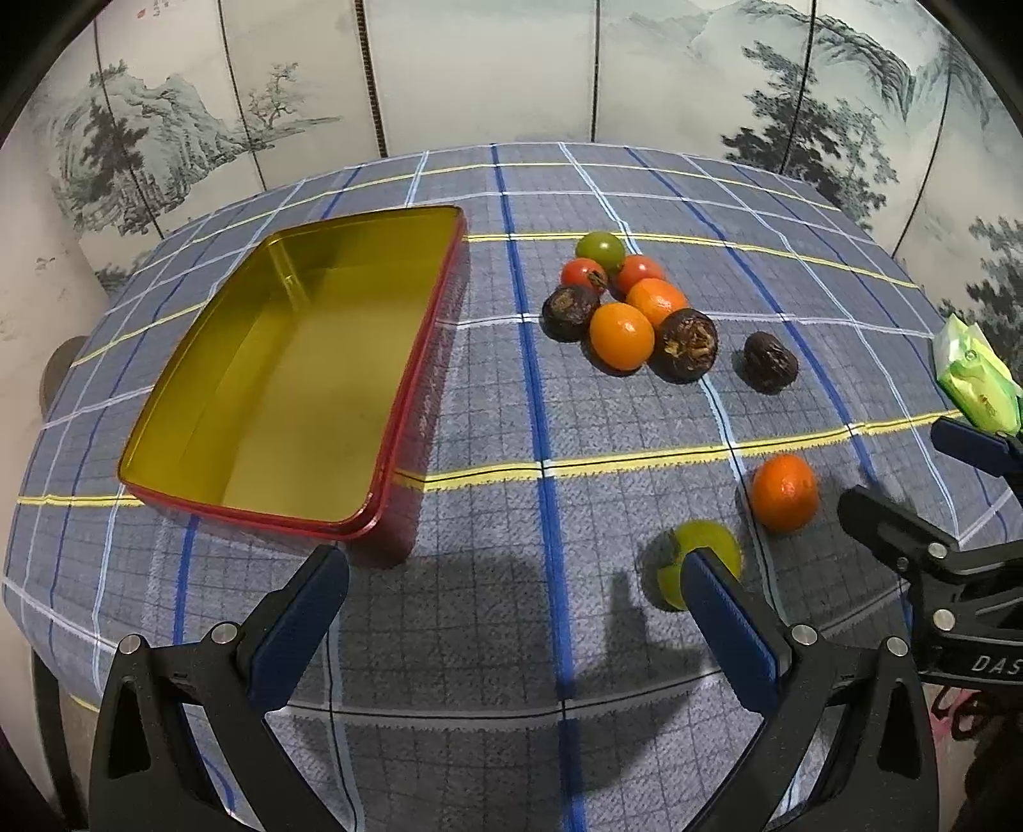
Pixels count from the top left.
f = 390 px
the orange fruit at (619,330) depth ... 8 inches
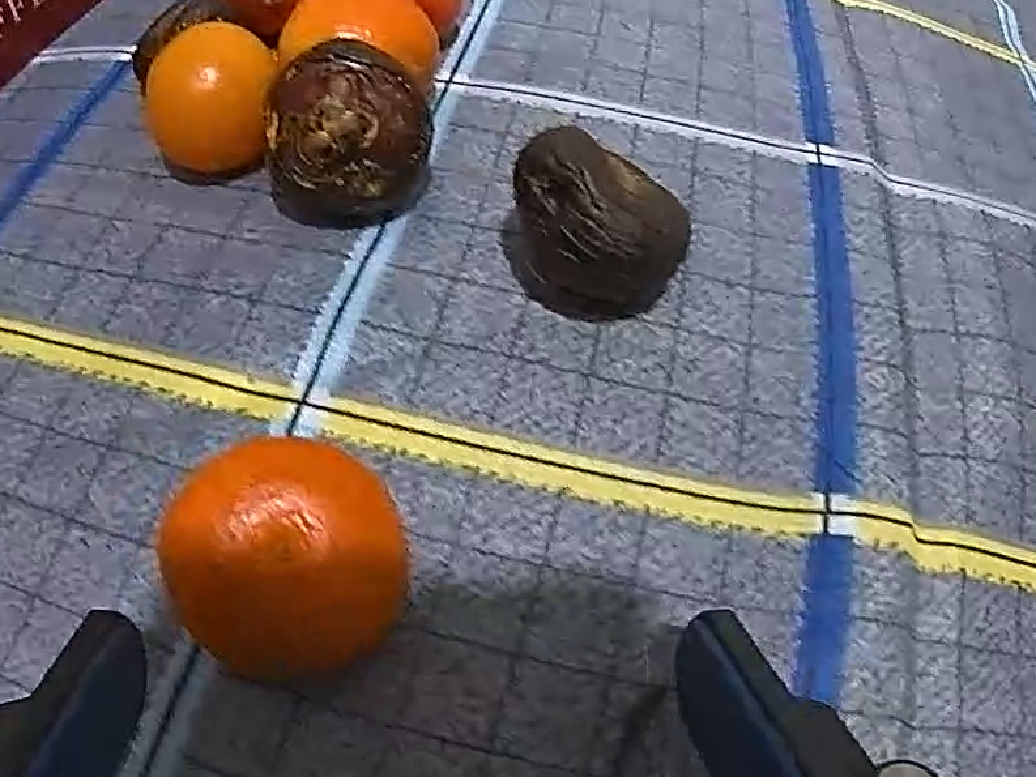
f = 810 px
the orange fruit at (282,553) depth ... 4 inches
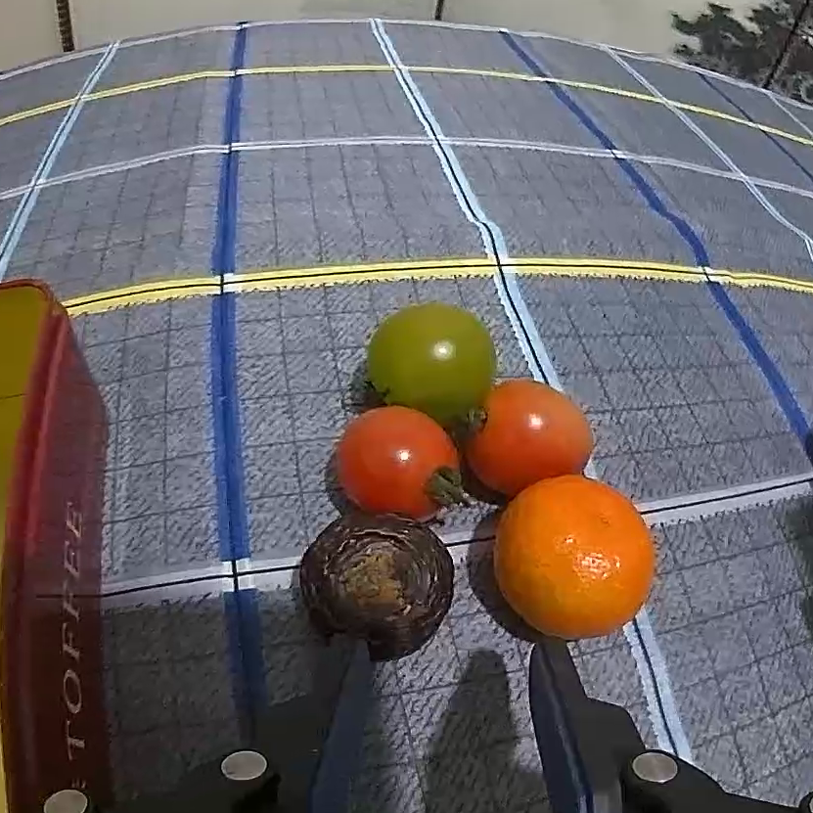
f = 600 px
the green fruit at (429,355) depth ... 6 inches
